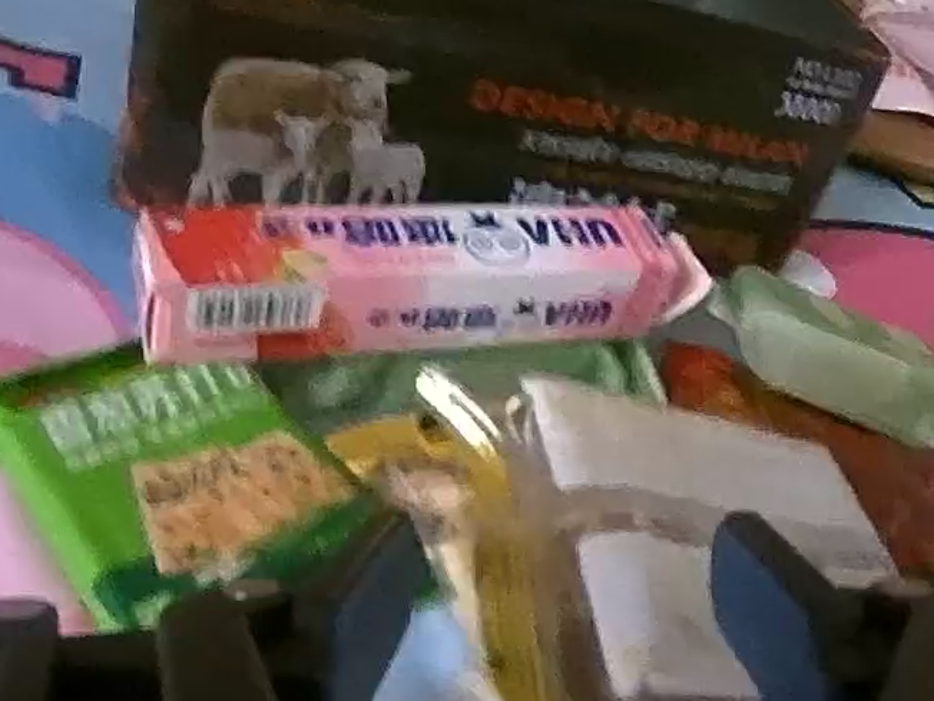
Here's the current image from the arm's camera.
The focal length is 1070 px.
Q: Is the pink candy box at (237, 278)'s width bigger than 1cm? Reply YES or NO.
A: YES.
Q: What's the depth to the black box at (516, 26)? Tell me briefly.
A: Close to 25.0cm.
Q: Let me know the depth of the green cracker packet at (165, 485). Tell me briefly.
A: Roughly 17.7cm from the viewpoint.
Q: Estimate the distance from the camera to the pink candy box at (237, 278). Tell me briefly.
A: Maybe 19.4cm.
